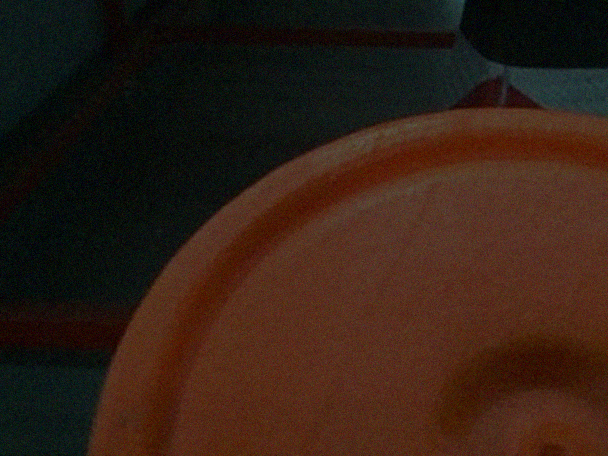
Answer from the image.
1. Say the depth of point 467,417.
7.4 cm
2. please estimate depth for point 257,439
7.4 cm
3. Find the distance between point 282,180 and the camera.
7.3 cm
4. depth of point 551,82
52.6 cm
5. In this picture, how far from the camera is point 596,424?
7.3 cm
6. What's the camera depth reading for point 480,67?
54.8 cm
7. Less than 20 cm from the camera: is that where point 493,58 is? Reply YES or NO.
NO
